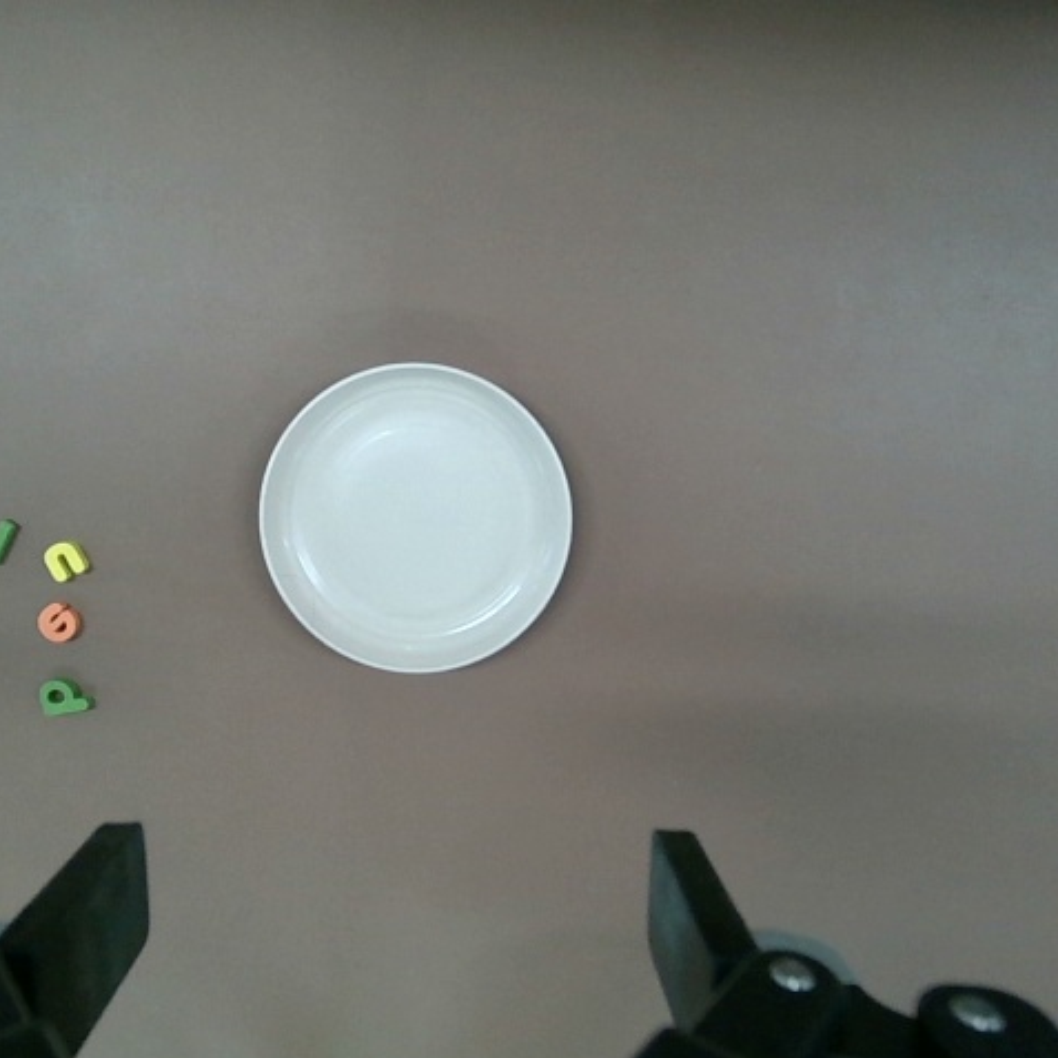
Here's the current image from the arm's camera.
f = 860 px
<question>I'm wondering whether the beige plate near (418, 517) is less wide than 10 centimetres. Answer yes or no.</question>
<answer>no</answer>
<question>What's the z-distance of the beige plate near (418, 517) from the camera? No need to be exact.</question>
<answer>56 centimetres</answer>
